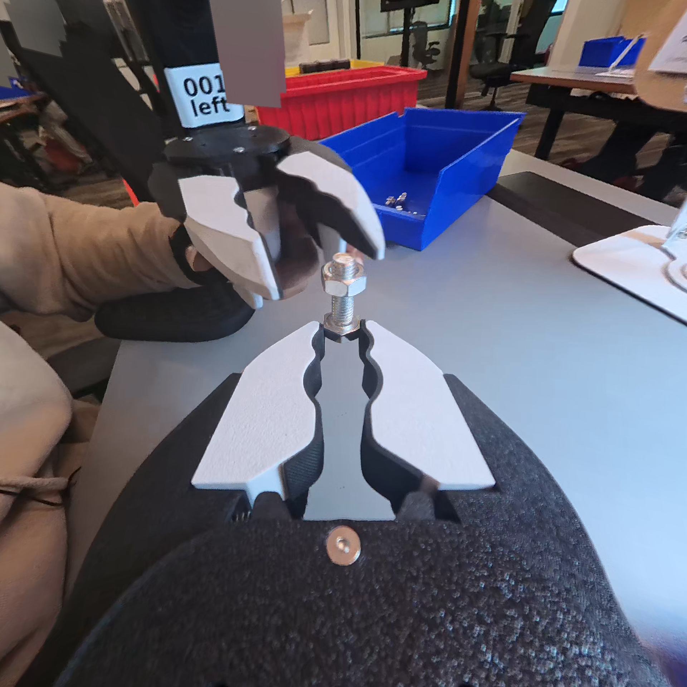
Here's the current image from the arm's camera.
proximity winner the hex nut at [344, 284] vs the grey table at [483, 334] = the hex nut
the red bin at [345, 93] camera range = 0.674m
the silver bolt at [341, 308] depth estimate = 0.121m
